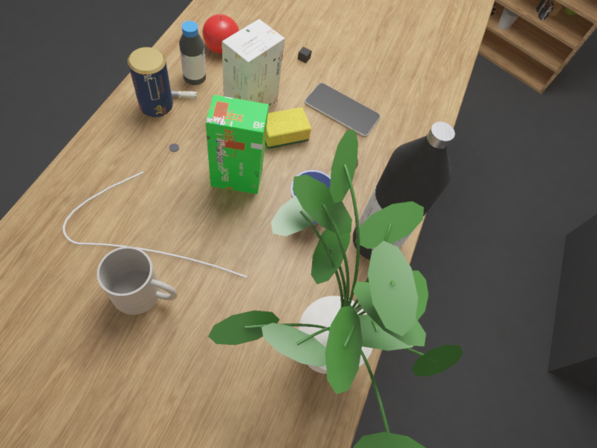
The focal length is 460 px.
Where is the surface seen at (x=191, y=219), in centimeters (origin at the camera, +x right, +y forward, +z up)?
(-19.0, 82.4, 0.7)

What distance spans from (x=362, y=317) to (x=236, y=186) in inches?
16.58

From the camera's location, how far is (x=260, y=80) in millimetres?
868

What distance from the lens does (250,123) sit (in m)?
0.711

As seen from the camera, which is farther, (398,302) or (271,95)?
(271,95)

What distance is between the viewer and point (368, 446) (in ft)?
1.507

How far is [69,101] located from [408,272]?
205.0 cm

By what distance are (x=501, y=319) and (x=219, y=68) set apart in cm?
144.2

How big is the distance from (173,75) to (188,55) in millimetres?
90

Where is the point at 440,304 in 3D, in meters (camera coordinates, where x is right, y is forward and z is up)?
(0.554, 1.804, -0.313)

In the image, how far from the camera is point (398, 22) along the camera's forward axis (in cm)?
114.8

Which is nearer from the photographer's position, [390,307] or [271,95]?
[390,307]

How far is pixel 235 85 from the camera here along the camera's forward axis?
0.874 metres

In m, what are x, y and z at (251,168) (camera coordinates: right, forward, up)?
(-0.081, 0.793, 0.095)

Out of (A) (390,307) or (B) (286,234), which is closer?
(A) (390,307)

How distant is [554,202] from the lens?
6.918ft

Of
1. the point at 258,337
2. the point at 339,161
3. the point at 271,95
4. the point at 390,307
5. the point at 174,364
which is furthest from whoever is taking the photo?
the point at 271,95

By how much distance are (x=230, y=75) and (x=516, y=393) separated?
1.516 metres

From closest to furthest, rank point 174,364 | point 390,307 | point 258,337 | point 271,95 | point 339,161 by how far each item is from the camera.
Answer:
point 390,307, point 339,161, point 258,337, point 174,364, point 271,95

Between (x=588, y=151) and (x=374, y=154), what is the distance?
6.111 ft

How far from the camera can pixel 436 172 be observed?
61.0 centimetres

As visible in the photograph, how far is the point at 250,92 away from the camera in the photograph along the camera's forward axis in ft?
2.855

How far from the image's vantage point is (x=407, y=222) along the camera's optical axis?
524mm
